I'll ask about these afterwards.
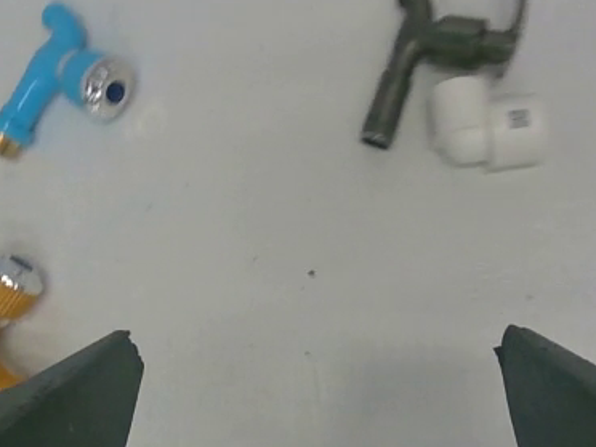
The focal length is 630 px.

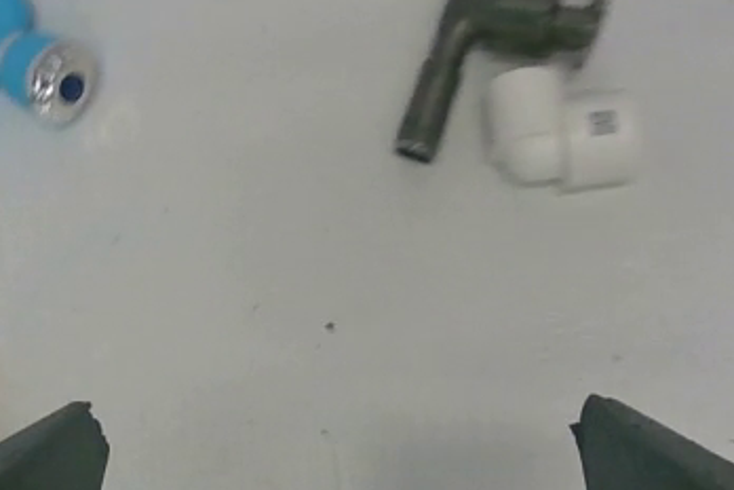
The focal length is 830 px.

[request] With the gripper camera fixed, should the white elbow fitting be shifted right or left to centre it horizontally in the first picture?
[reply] Left
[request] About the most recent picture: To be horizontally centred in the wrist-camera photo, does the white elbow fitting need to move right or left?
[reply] Left
